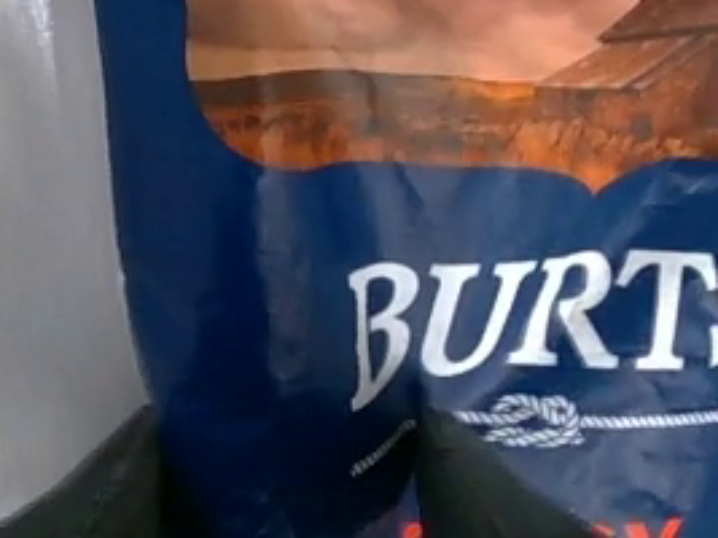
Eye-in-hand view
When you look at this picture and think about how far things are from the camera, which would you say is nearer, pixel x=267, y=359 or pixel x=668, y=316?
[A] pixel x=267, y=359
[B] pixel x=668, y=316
[A]
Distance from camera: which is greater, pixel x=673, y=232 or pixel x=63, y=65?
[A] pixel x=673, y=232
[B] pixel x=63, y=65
[A]
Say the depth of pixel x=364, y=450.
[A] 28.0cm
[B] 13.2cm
[B]
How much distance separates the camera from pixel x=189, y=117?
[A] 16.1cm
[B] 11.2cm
[B]
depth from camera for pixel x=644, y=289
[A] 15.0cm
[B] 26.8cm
[A]
